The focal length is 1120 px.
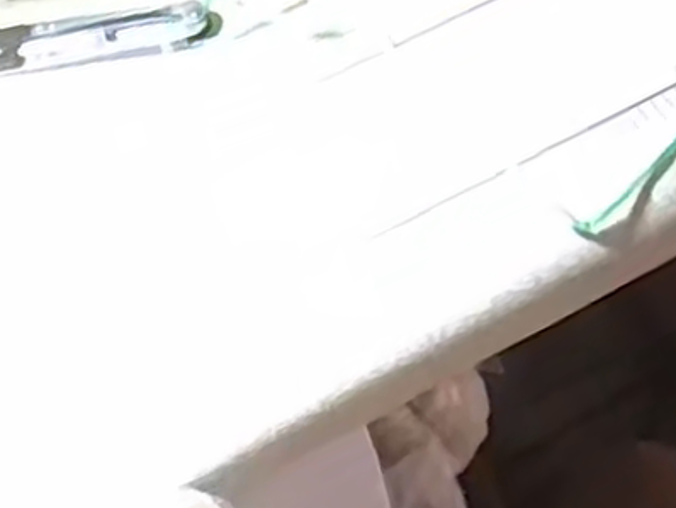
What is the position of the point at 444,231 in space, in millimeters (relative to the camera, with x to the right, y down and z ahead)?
(35, -7, 366)

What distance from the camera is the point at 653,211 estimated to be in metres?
0.366

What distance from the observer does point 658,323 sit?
937 millimetres

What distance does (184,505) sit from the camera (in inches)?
12.44

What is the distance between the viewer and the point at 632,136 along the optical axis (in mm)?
368

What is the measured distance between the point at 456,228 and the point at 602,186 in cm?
5.0

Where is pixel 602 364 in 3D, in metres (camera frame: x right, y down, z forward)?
(0.226, 0.095, 0.951)

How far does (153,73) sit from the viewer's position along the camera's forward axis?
1.332 feet

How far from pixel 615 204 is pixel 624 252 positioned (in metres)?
0.018

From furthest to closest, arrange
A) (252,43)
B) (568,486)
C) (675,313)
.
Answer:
(675,313), (568,486), (252,43)

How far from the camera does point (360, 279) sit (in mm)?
365

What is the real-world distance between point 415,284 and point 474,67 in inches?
3.25

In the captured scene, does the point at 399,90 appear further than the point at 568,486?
No

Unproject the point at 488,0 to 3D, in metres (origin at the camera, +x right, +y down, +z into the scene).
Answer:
(0.056, -0.094, 0.408)

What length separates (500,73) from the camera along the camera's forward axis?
1.268 ft

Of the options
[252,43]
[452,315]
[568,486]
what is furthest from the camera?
[568,486]

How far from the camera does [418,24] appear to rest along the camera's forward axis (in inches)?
15.82

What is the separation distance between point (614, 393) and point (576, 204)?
62.3 cm

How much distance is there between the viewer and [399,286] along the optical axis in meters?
0.364

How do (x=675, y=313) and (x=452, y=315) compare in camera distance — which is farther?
(x=675, y=313)

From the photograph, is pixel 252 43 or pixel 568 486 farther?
pixel 568 486

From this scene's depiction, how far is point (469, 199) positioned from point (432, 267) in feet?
0.084

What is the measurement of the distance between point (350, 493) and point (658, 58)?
0.782 feet
